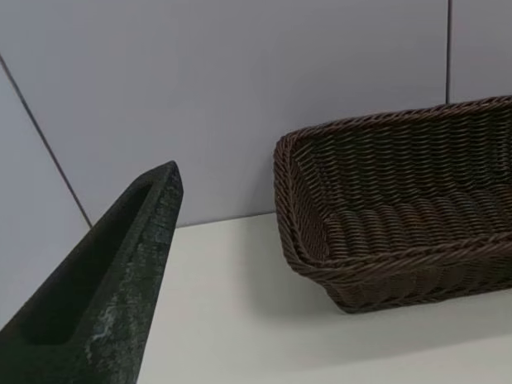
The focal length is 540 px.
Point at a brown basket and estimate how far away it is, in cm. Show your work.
Location: (423, 194)
Opposite edges: (444, 105), (471, 293)
Apparent span = √((471 - 444)² + (293 - 105)²) = 190 px
True span ≈ 18.7 cm
Distance from the camera = focal length × true span / apparent span = 540 × 18.7 / 190 = 53.1 cm
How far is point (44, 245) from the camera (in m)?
0.494
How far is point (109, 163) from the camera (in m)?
0.546
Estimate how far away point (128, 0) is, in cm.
45.0
